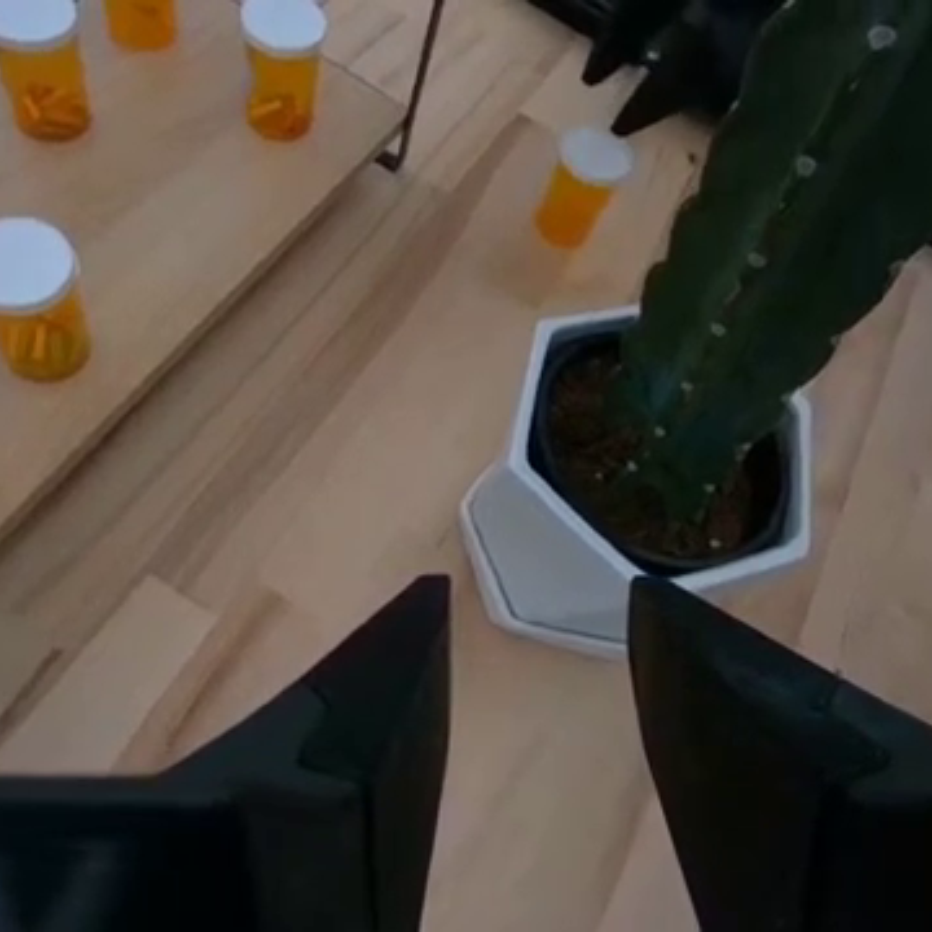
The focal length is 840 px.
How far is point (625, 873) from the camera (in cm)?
40.7
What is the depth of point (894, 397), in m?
0.588
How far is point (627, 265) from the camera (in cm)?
57.6
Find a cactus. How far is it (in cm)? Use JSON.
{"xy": [886, 78], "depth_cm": 18.8}
